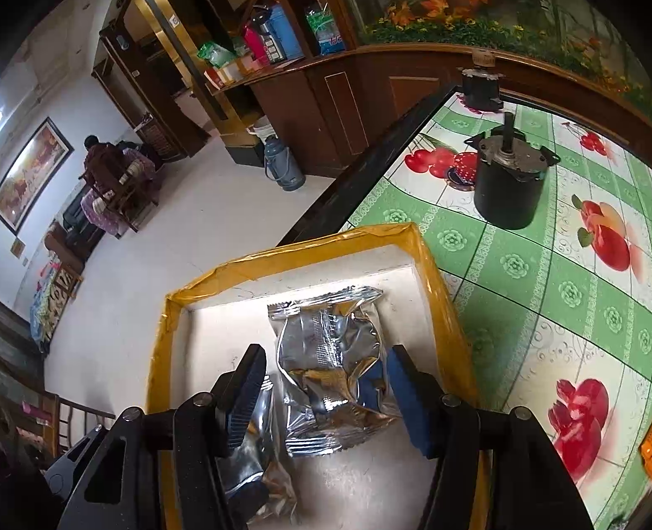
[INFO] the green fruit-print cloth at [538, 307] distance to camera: 5.0 inches
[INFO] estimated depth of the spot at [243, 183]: 74.6 inches
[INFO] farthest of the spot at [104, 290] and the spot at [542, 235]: the spot at [104, 290]
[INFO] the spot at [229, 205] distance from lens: 70.3 inches
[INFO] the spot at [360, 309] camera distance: 5.6 inches
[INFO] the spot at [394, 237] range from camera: 5.4 inches
